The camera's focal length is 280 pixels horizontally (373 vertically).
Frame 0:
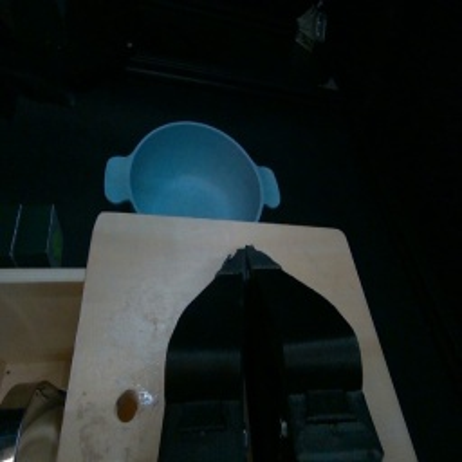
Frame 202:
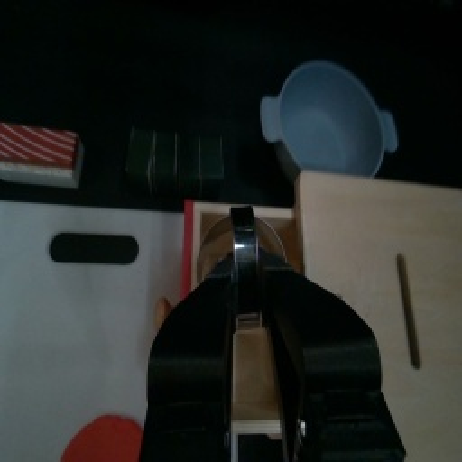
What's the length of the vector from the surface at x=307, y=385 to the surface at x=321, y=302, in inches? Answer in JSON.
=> {"result_in": 0.9}
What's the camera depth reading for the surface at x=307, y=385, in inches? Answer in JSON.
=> {"result_in": 2.8}
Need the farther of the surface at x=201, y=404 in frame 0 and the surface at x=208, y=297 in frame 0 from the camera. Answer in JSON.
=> {"result": "surface at x=208, y=297 in frame 0"}
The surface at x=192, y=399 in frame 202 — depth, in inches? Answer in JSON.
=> {"result_in": 2.8}
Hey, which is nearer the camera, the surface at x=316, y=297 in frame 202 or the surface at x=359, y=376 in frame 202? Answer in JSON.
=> {"result": "surface at x=359, y=376 in frame 202"}
